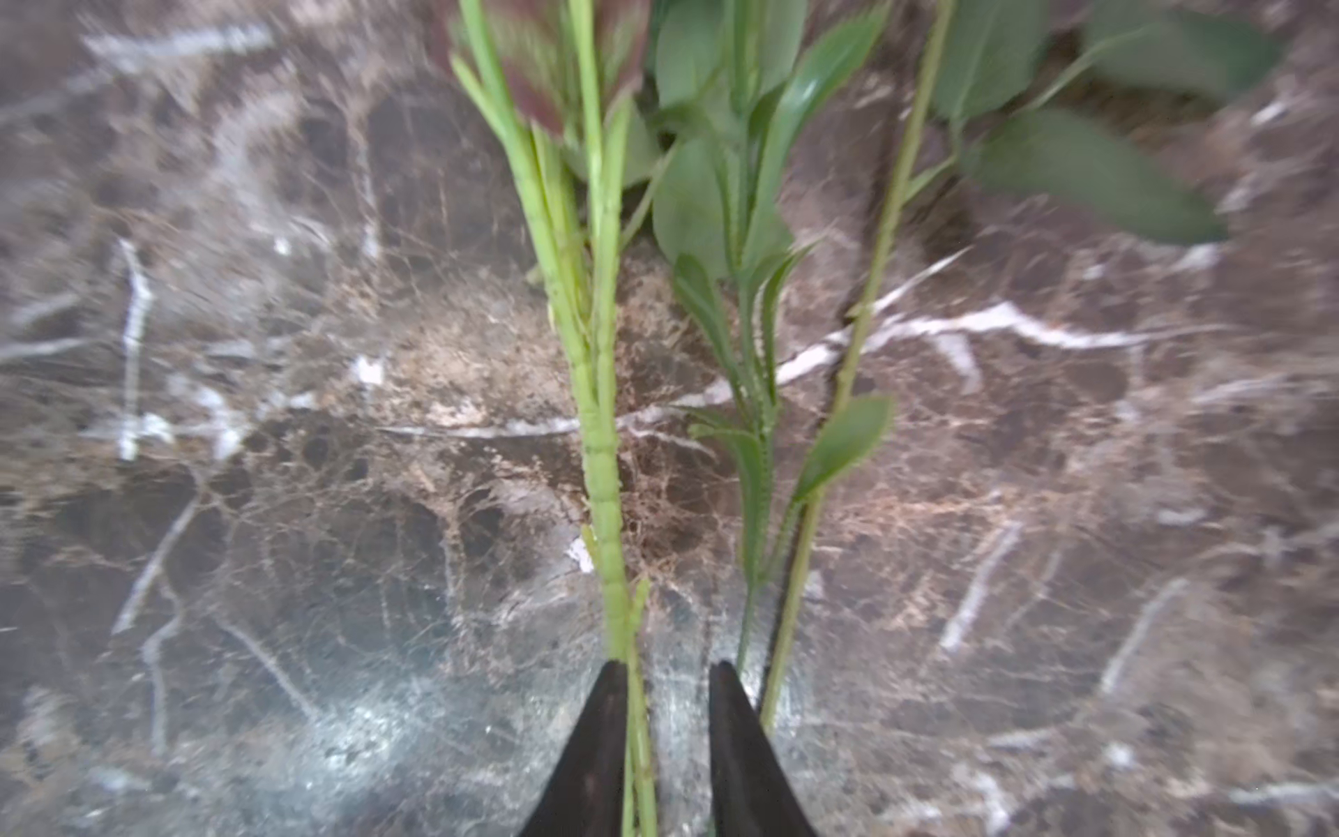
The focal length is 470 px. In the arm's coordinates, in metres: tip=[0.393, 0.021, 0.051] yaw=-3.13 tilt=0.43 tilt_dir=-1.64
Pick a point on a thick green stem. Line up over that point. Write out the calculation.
Thick green stem: pixel (895, 201)
Going straight down, the gripper lands at: (662, 599)
Offset right in the picture ≈ 0.066 m
Offset up in the picture ≈ 0.108 m
Picture right, in the arm's axes = (cos(yaw), sin(yaw)) = (cos(-3.13), sin(-3.13)) = (-1.000, -0.012)
Picture up, in the arm's axes = (-sin(yaw), cos(yaw)) = (0.012, -1.000)
Move = offset right · picture right + offset up · picture up = 0.066 · (-1.000, -0.012) + 0.108 · (0.012, -1.000) = (-0.065, -0.109) m
Target = tip + move = (0.393, 0.021) + (-0.065, -0.109) = (0.328, -0.088) m
Distance to move = √((-0.065)² + (-0.109)²) = 0.127 m
Lined up to begin with (within 0.02 m)? 0.127 ≥ 0.02, so no
